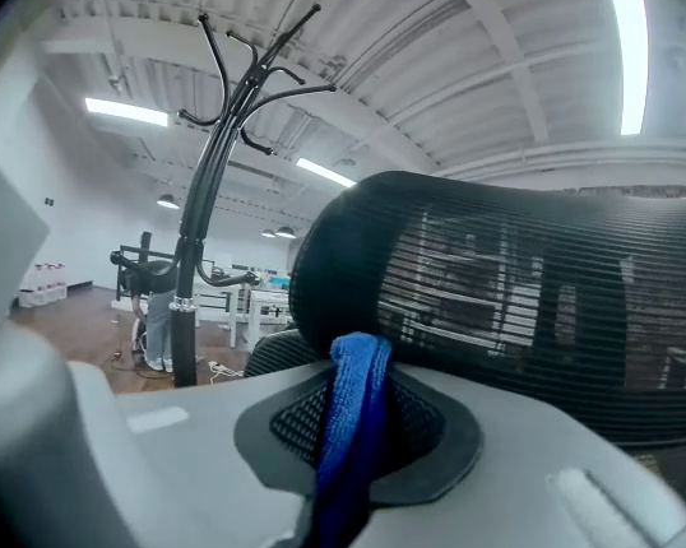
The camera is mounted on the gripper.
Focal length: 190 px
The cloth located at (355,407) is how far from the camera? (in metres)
Somewhere near 0.079m.
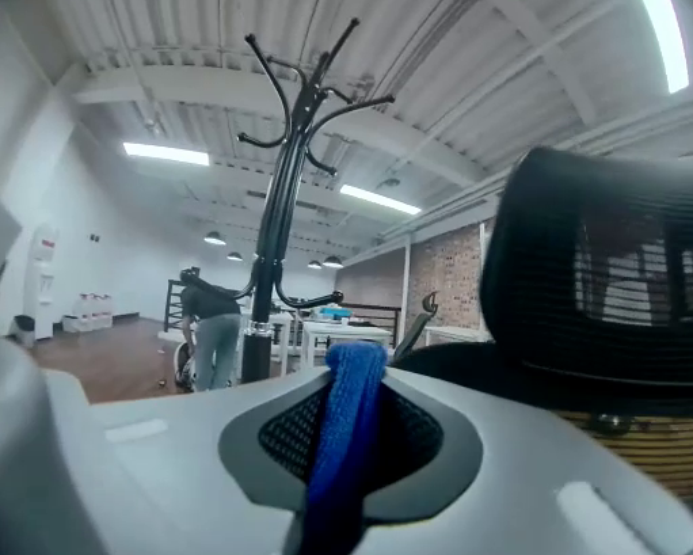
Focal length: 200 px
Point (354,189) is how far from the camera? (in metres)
Somewhere near 2.412m.
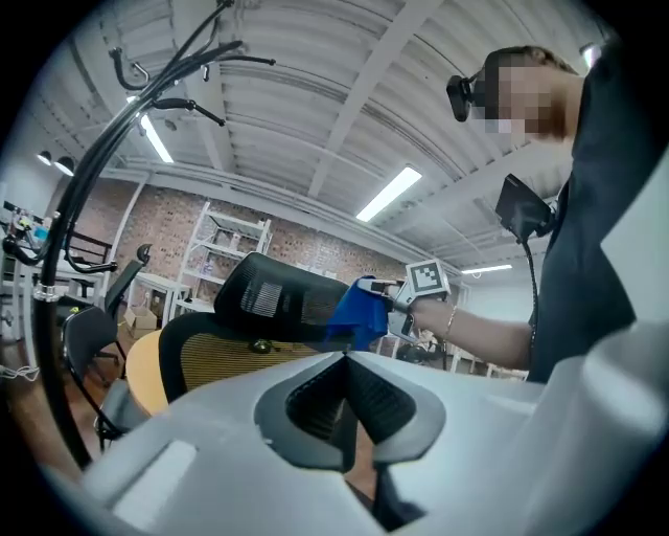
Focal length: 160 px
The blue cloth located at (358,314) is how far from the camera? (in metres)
Somewhere near 0.352m.
